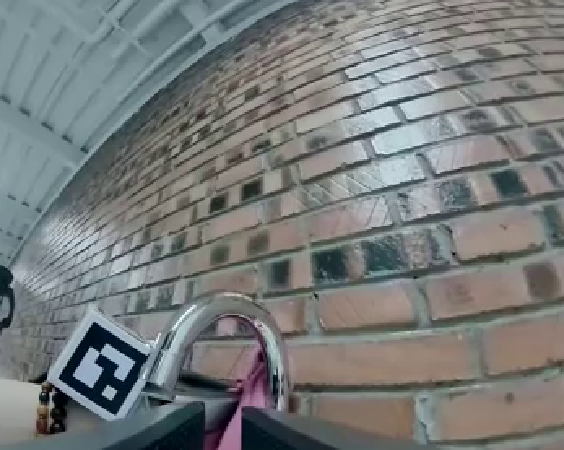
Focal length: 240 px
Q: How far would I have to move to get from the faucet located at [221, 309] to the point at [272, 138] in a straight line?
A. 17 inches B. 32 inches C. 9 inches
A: A
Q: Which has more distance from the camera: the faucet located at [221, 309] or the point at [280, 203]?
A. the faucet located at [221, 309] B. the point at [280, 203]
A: B
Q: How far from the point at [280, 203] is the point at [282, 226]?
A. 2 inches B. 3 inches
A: A
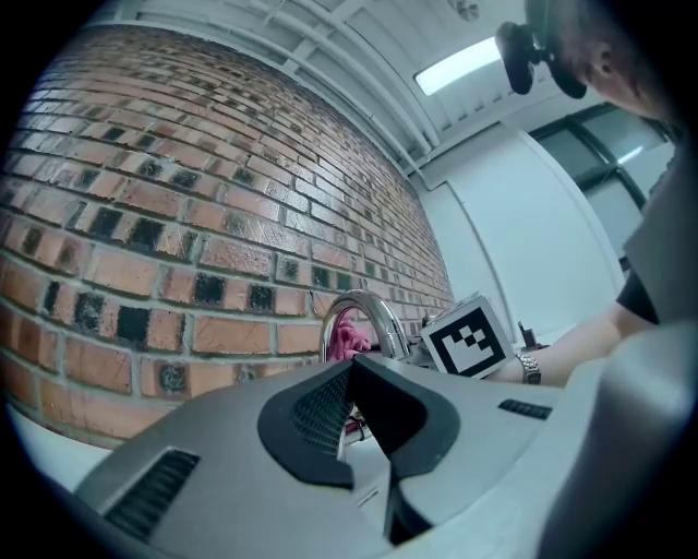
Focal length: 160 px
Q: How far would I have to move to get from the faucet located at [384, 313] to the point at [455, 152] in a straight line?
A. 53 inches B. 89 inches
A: B
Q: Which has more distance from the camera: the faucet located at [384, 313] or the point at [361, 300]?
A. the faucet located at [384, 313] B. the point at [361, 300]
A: B
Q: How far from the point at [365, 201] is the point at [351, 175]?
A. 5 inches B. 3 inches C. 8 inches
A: A
